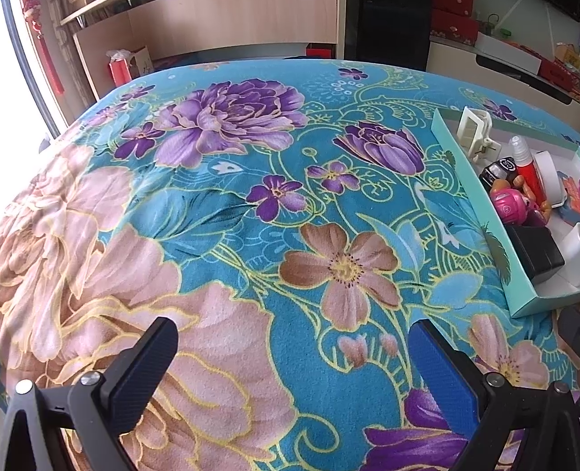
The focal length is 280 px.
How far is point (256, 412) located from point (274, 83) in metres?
0.380

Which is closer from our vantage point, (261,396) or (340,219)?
(261,396)

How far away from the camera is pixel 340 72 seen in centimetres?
35.6

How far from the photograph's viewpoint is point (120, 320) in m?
0.151

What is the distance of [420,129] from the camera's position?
0.893 feet

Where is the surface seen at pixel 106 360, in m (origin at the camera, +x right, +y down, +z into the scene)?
(-0.116, 0.079, 0.134)

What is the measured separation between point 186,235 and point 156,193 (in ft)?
0.201

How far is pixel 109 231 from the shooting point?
19.5cm

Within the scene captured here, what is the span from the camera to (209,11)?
3.468 feet

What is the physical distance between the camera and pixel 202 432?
0.368 ft

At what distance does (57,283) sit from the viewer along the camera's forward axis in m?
0.168

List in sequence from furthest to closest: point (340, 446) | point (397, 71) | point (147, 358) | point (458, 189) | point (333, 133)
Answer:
point (397, 71), point (333, 133), point (458, 189), point (340, 446), point (147, 358)

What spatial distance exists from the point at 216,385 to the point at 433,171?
24.2cm

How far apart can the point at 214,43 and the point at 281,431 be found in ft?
5.440

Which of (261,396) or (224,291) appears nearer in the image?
(261,396)

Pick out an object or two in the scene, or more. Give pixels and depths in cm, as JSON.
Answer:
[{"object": "box", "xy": [490, 209], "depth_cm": 16.5}, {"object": "floral cloth", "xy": [204, 209], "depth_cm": 20.3}]

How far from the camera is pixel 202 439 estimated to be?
0.110 metres

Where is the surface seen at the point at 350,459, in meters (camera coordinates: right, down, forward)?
(0.029, 0.110, 0.101)
